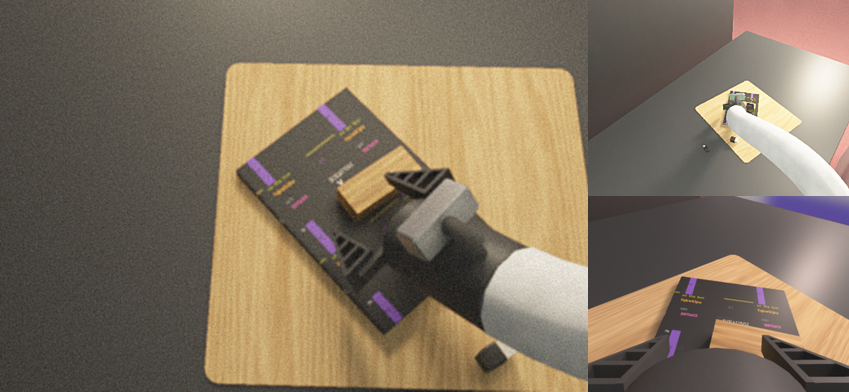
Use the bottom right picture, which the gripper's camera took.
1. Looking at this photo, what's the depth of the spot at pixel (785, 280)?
10.2 in
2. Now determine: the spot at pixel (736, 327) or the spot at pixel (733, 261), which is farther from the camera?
the spot at pixel (733, 261)
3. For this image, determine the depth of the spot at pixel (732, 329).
5.4 in
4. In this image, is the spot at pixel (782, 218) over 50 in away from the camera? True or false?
false
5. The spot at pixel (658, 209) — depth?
17.6 in
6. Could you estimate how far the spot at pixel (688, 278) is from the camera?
8.4 in
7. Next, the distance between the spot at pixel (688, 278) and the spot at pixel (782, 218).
17.6 in
